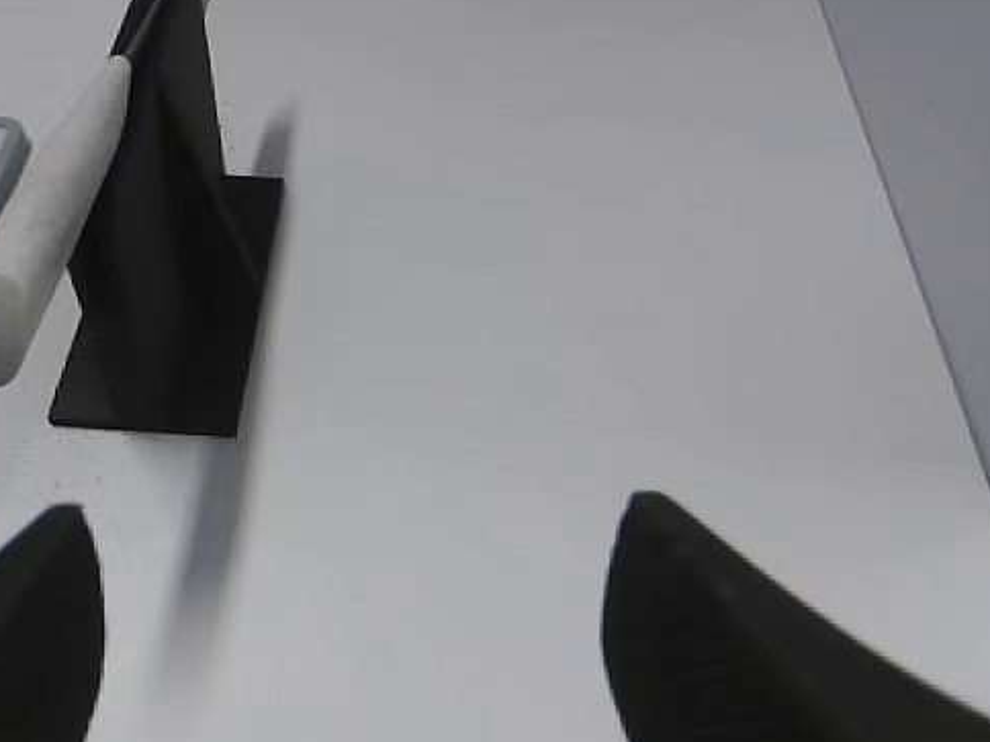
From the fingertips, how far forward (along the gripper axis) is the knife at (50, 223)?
17.7 cm more.

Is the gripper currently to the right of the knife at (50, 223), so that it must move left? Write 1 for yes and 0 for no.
1

